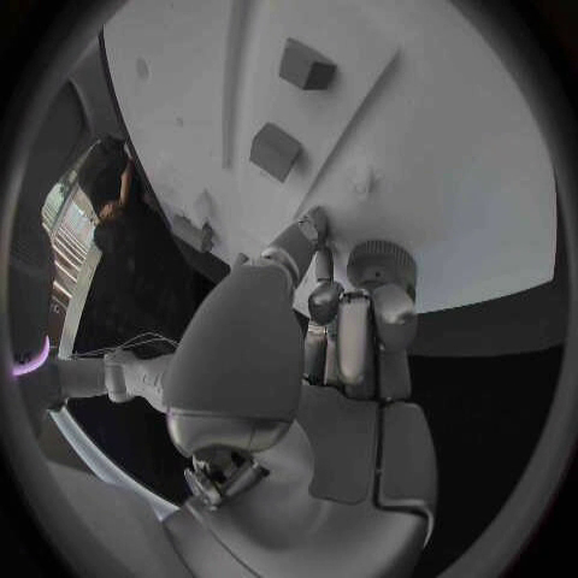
**Question:** How far off is the blocks @ (275,151) from whoever took this picture? (Unit: millimetres)
**Answer:** 67

**Question:** How far off is the point at (313,111) from whoever took this picture? (Unit: millimetres)
**Answer:** 59

**Question:** How far off is the point at (278,160) from whoever took this picture? (Unit: millimetres)
**Answer:** 70

**Question:** How far off is the point at (242,136) from whoever took this picture? (Unit: millimetres)
**Answer:** 90

**Question:** How far off is the point at (322,224) from whoever took this picture? (Unit: millimetres)
**Answer:** 110

**Question:** How far off is the point at (243,186) from whoever took this picture? (Unit: millimetres)
**Answer:** 122

**Question:** the depth at the point at (196,194)? (Unit: millimetres)
**Answer:** 159

